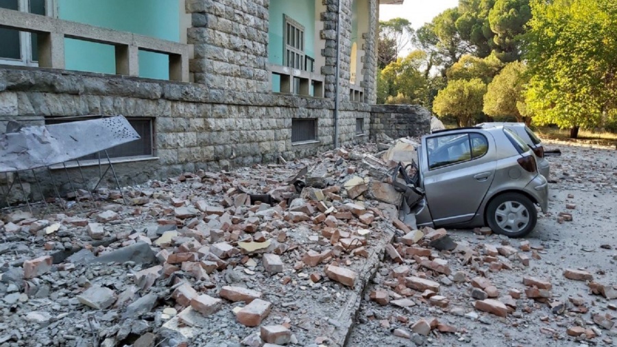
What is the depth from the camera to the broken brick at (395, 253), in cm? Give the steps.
Opposite edges: (387, 244), (401, 263)
True size across the view ≈ 26.1 cm
Size in pixels = √((401 − 387)² + (263 − 244)²) = 24 px
Focal length ≈ 480 px
Depth = focal length × true size ÷ size in pixels = 480 × 26.1 ÷ 24 = 522.0 cm
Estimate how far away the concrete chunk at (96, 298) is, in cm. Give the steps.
Opposite edges: (80, 293), (114, 302)
True size across the view ≈ 26.0 cm
Size in pixels = √((114 − 80)² + (302 − 293)²) = 35 px
Depth = focal length × true size ÷ size in pixels = 480 × 26.0 ÷ 35 = 356.6 cm
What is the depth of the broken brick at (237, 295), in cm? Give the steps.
Opposite edges: (218, 292), (260, 297)
True size across the view ≈ 32.2 cm
Size in pixels = √((260 − 218)² + (297 − 292)²) = 42 px
Depth = focal length × true size ÷ size in pixels = 480 × 32.2 ÷ 42 = 368.0 cm
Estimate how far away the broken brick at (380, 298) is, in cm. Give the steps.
Opposite edges: (369, 297), (389, 297)
True size across the view ≈ 18.2 cm
Size in pixels = 389 − 369 = 20 px
Depth = focal length × true size ÷ size in pixels = 480 × 18.2 ÷ 20 = 436.8 cm
